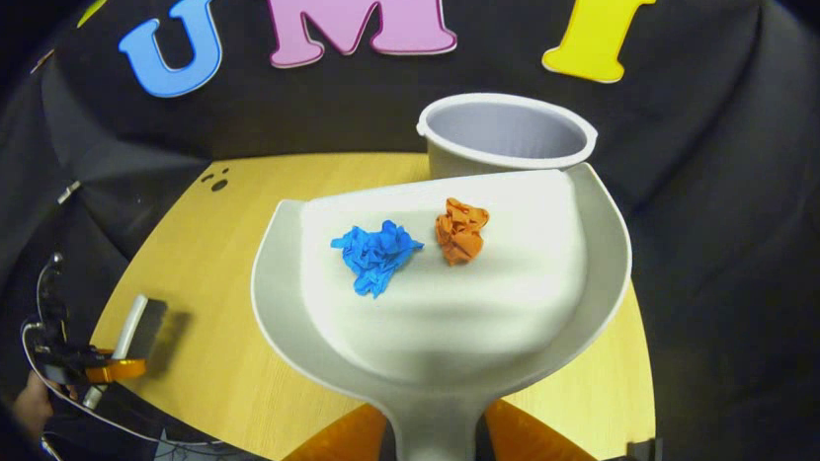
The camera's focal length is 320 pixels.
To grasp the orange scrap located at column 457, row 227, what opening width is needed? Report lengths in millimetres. I'd say 28 mm.
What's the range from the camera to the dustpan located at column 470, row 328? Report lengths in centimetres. Depth: 15.5 cm.
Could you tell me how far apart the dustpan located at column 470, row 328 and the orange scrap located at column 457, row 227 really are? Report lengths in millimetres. 62 mm or so.
